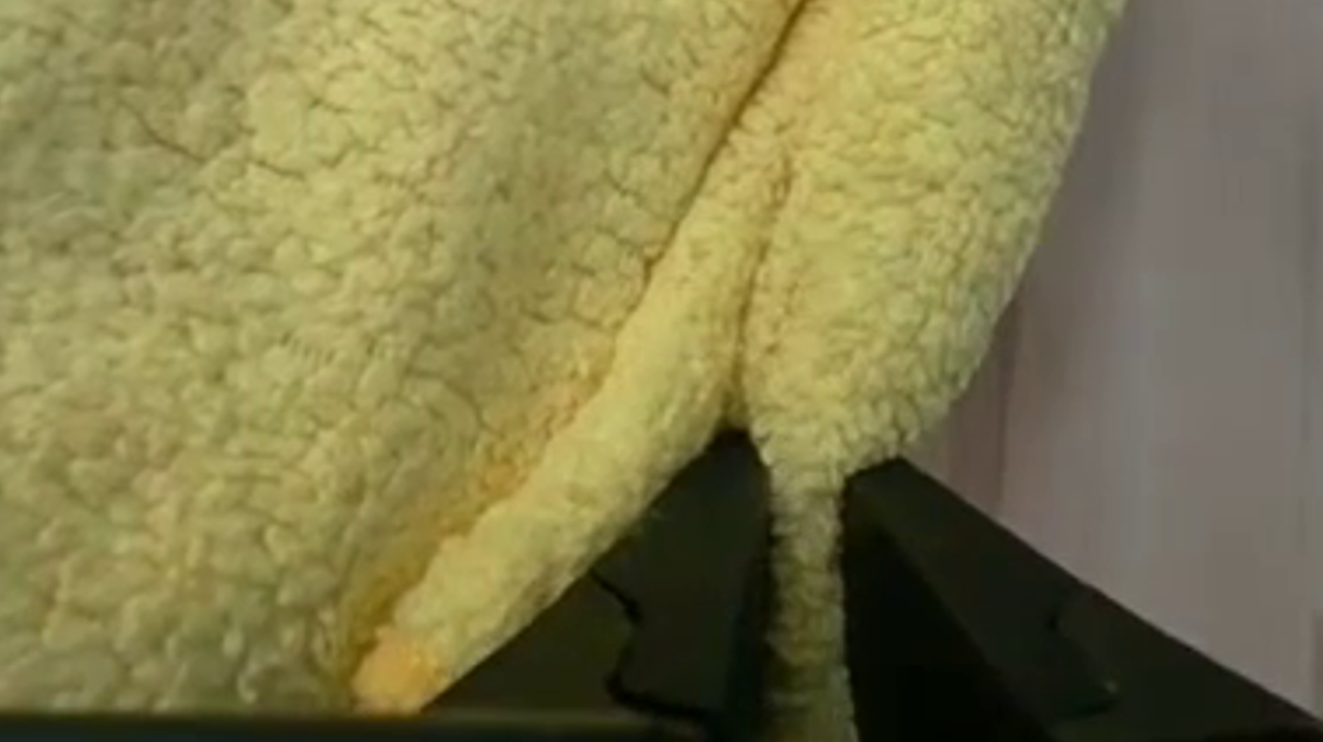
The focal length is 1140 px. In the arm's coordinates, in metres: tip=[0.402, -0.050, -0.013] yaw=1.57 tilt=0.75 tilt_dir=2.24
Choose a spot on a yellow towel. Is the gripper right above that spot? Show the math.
Yellow towel: at (330, 96)
Where the gripper would land: (778, 492)
Gap right in the picture ≈ -0.046 m
Gap up in the picture ≈ 0.033 m
Picture right, in the arm's axes = (cos(yaw), sin(yaw)) = (cos(1.57), sin(1.57)) = (0.001, 1.000)
Picture up, in the arm's axes = (-sin(yaw), cos(yaw)) = (-1.000, 0.001)
Move = gap right · picture right + gap up · picture up = -0.046 · (0.001, 1.000) + 0.033 · (-1.000, 0.001) = (-0.033, -0.046) m
Target = tip + move = (0.402, -0.050) + (-0.033, -0.046) = (0.369, -0.096) m
Length of the move = √((-0.033)² + (-0.046)²) = 0.057 m
Lined up (within 0.02 m)? 0.057 ≥ 0.02, so no
